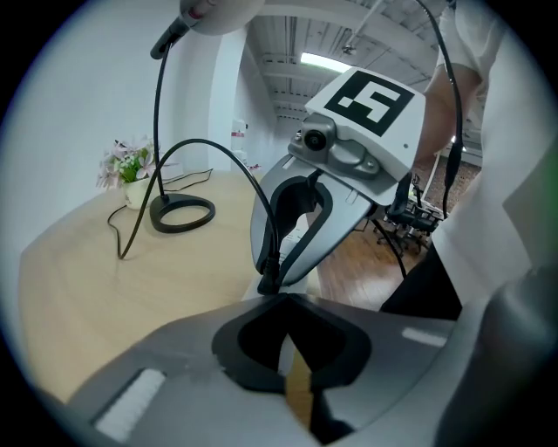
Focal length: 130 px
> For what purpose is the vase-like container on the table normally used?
Holding flowers or plants
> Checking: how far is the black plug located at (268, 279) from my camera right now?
About 0.116 metres.
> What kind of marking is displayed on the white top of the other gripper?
A black-and-white square fiducial marker
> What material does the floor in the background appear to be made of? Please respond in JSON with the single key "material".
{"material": "wood"}
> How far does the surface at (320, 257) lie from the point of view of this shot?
About 0.110 metres.
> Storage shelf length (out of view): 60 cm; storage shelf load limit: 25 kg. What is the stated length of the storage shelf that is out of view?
60 cm
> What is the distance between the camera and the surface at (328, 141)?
About 0.104 metres.
